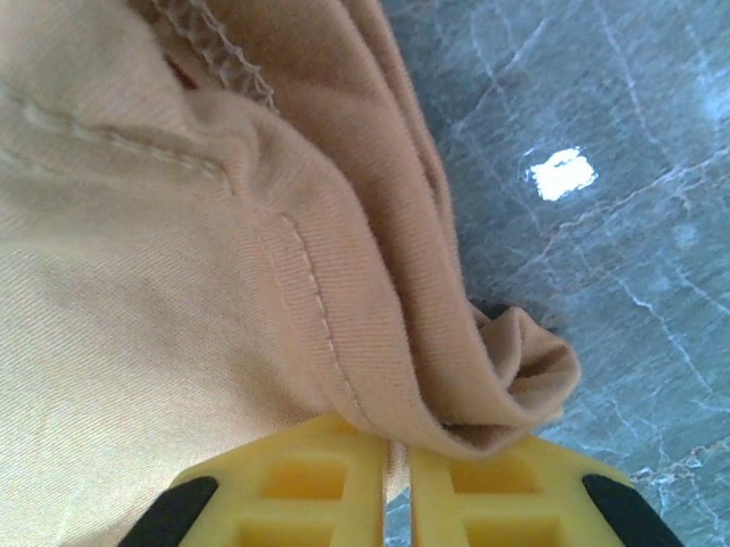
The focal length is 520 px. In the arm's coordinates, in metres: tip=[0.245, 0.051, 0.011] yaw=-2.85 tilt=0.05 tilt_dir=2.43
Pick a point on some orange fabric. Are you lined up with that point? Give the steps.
Orange fabric: at (213, 264)
Going straight down, the gripper lands at: (399, 419)
Error right in the image ≈ -0.025 m
Error up in the image ≈ 0.038 m
Image right, in the arm's axes = (cos(yaw), sin(yaw)) = (cos(-2.85), sin(-2.85)) = (-0.958, -0.287)
Image up, in the arm's axes = (-sin(yaw), cos(yaw)) = (0.287, -0.958)
Move = error right × image right + error up × image up = -0.025 × (-0.958, -0.287) + 0.038 × (0.287, -0.958) = (0.035, -0.029) m
New position = tip + move = (0.245, 0.051) + (0.035, -0.029) = (0.280, 0.022) m
Length of the move = √(0.035² + (-0.029)²) = 0.045 m
Lined up (within 0.02 m)? 0.045 ≥ 0.02, so no
